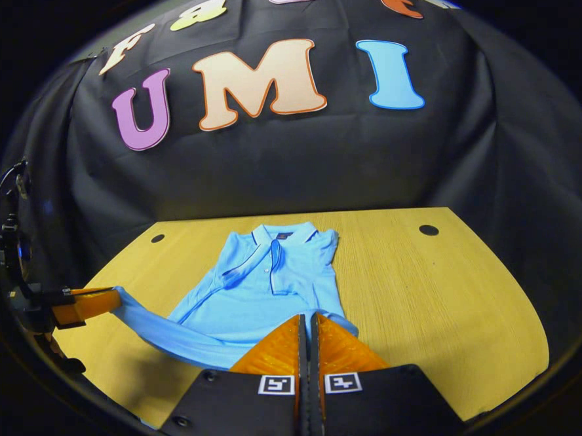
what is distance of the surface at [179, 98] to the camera 45.8 cm
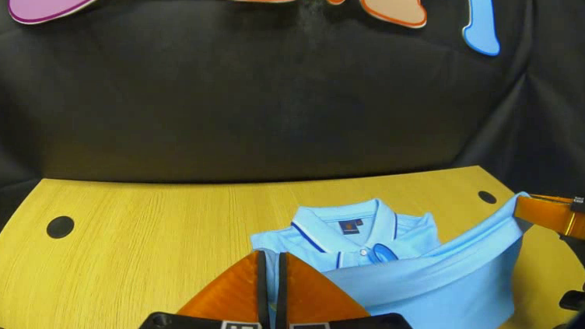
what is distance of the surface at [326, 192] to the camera 41.5 cm
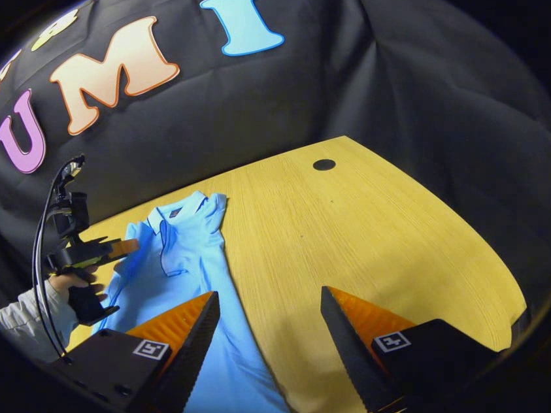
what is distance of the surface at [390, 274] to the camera 23.6 cm
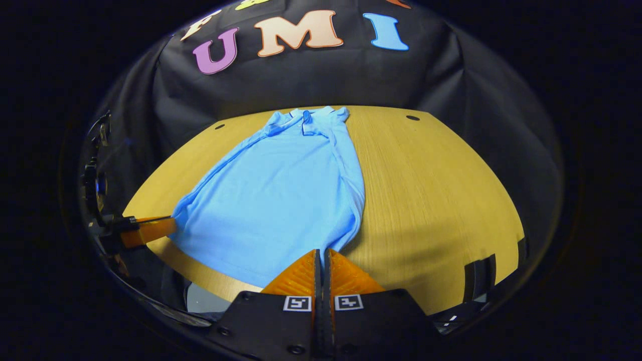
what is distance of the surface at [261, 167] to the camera 30.7 cm
